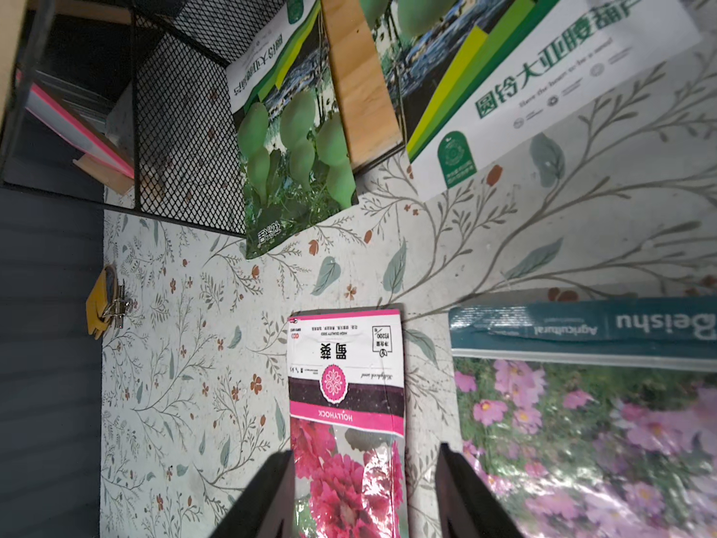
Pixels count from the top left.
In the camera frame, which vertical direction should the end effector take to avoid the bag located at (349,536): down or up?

up

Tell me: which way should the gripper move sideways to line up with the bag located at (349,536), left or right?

left

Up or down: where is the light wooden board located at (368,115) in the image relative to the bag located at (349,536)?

up

